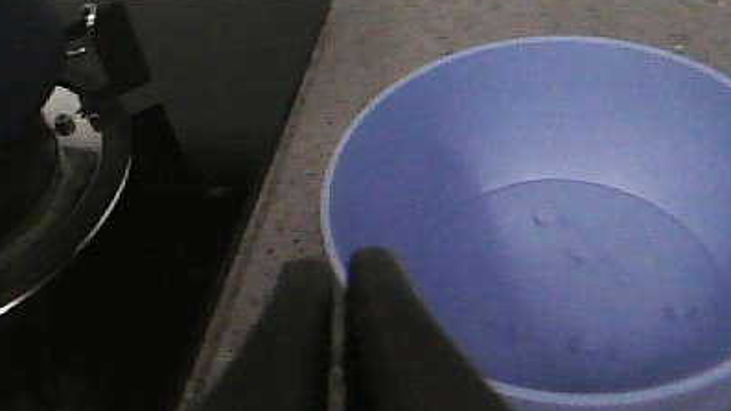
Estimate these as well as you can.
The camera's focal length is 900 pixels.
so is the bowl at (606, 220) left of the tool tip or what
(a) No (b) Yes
(a)
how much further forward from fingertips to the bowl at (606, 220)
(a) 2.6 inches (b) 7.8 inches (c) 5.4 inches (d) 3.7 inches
(b)
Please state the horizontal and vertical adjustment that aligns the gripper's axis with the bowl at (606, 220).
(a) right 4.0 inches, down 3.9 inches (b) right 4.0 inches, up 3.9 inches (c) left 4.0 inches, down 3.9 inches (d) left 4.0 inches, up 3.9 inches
(a)
